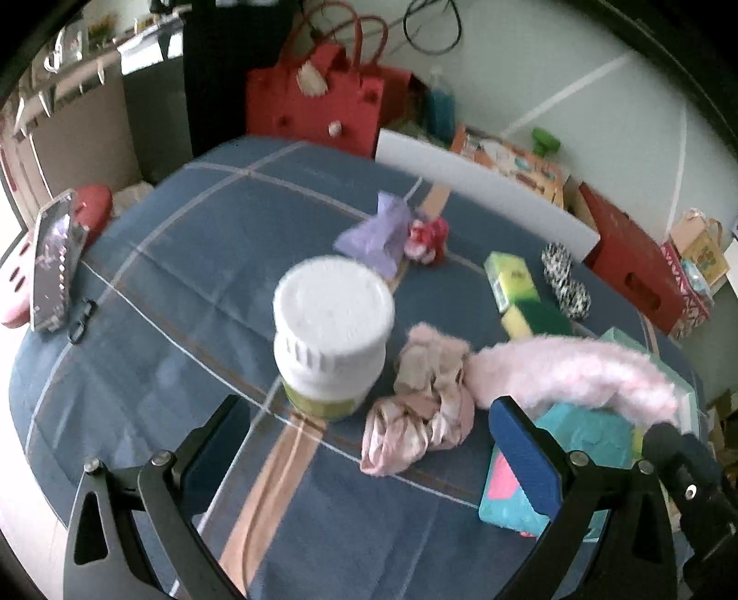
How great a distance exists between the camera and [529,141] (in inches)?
20.32

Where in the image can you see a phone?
[53,263]

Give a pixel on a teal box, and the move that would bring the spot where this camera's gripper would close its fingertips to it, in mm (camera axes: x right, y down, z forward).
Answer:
(586, 443), offset (116, 32, -25)

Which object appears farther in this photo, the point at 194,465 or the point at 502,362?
the point at 502,362

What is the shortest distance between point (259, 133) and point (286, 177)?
10.47 inches

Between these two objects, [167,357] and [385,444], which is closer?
[385,444]

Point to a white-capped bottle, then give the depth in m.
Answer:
(332,333), 0.107 m

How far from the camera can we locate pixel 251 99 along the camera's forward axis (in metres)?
0.40

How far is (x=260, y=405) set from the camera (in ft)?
0.59

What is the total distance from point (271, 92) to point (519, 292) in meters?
0.54

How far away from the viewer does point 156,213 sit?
0.25 meters

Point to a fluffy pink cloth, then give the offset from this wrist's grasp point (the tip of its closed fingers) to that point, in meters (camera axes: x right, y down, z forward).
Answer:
[572,374], offset (0.109, -0.005, -0.012)

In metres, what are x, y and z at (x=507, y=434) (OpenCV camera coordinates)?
(0.053, 0.044, 0.091)

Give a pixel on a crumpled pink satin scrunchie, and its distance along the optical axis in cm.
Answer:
(419, 410), 17.0 cm

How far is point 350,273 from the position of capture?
12.5 cm

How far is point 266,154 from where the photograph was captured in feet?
1.15

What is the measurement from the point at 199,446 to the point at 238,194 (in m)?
0.30

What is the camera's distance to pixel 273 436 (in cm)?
16.9

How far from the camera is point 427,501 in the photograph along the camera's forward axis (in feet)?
0.52

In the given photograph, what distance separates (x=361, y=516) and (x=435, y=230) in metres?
0.25

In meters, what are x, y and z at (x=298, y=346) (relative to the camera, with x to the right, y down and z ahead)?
(-0.026, 0.011, 0.106)

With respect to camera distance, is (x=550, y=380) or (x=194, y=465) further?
(x=550, y=380)
